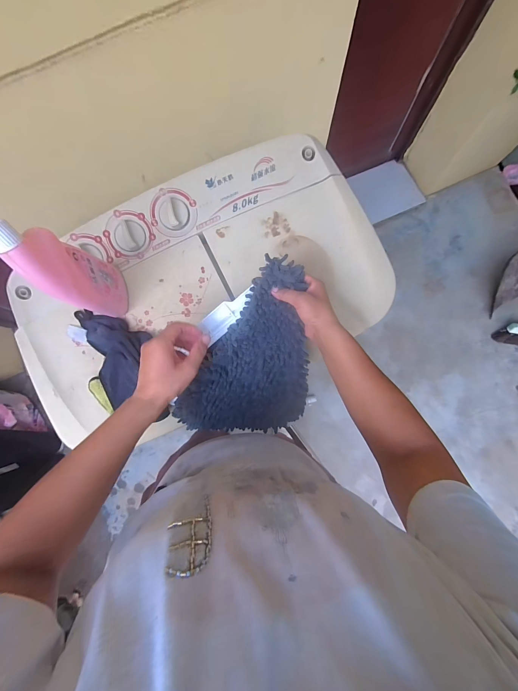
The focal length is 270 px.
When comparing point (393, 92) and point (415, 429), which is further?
point (393, 92)

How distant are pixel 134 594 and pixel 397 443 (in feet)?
1.011

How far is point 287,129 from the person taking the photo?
2.151 ft

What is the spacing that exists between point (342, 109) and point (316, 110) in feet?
2.407

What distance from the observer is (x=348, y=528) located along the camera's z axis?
0.223 metres

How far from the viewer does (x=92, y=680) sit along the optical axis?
0.141 metres

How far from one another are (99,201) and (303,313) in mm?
590

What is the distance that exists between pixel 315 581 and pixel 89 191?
0.807 meters

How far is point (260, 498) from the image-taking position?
251 mm

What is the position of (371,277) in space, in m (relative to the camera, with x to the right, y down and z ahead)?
(0.221, -0.135, 0.531)

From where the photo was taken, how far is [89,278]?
0.412m

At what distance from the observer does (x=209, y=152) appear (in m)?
0.653

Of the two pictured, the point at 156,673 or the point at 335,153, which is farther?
the point at 335,153

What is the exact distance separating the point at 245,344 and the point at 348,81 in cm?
130.6

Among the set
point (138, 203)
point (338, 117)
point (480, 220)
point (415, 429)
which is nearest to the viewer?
point (415, 429)

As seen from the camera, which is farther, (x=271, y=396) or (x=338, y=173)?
(x=338, y=173)

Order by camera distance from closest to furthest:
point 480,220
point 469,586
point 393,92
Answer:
point 469,586, point 393,92, point 480,220

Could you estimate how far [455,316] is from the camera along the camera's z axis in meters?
1.354

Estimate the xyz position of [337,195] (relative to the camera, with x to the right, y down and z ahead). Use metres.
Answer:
(0.154, -0.293, 0.527)

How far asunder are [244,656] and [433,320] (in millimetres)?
1564

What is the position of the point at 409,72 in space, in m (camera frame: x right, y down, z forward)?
(0.557, -1.013, 0.997)

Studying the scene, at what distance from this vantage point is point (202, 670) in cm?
14.5

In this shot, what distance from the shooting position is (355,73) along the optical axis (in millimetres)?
1056
